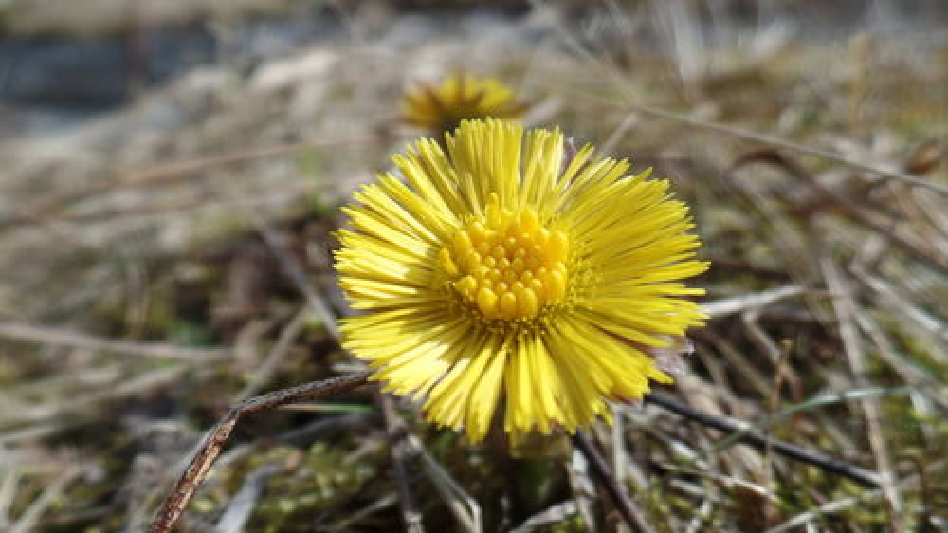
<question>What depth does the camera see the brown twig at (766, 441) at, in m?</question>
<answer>Estimated at 0.067 m.</answer>
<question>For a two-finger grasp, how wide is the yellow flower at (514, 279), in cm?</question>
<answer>2.4 cm</answer>
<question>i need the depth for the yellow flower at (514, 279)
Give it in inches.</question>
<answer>2.4 in from the camera.</answer>
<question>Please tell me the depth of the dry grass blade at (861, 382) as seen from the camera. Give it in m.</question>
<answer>It's roughly 0.078 m from the lens.</answer>
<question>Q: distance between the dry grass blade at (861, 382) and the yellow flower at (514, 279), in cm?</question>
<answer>The distance is about 3.6 cm.</answer>
